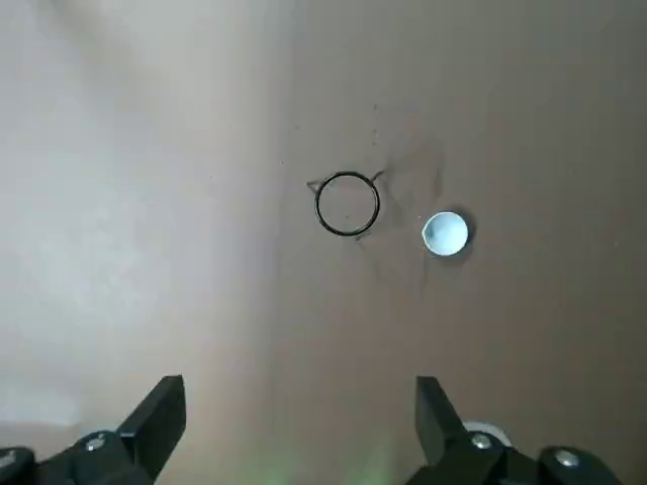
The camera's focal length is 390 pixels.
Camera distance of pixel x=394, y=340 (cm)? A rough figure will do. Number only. 65
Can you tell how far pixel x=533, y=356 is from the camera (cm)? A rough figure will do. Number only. 64
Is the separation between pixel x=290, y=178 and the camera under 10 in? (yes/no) no
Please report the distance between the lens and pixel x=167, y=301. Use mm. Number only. 655
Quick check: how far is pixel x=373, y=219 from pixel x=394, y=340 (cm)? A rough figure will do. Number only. 20
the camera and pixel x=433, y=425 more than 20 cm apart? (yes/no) no
